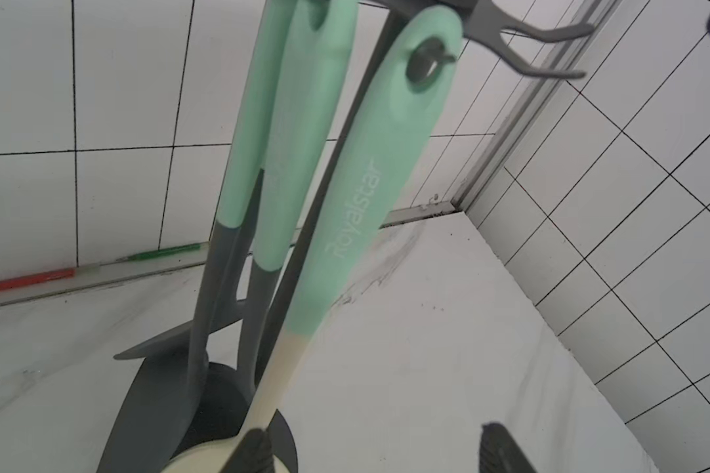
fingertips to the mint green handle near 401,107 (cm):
7.2
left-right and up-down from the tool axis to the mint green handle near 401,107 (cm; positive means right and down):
(0.8, -5.7)
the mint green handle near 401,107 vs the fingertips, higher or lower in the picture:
higher
